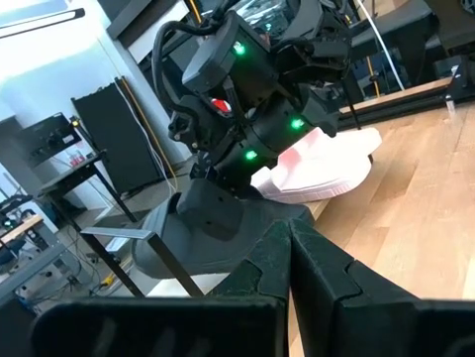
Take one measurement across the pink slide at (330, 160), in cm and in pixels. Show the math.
Actual span ≈ 20.5 cm
Endpoints: (277, 200), (374, 128)
Span in pixels = √((374 − 277)² + (200 − 128)²) = 121 px
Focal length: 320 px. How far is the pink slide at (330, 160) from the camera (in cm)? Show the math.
Depth = focal length × actual span / span in pixels = 320 × 20.5 / 121 = 54.2 cm
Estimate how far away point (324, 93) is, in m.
0.34
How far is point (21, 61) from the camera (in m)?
4.08
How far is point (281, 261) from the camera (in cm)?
7.5
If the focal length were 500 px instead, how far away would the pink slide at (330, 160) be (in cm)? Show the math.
Depth = focal length × actual span / span in pixels = 500 × 20.5 / 121 = 84.7 cm
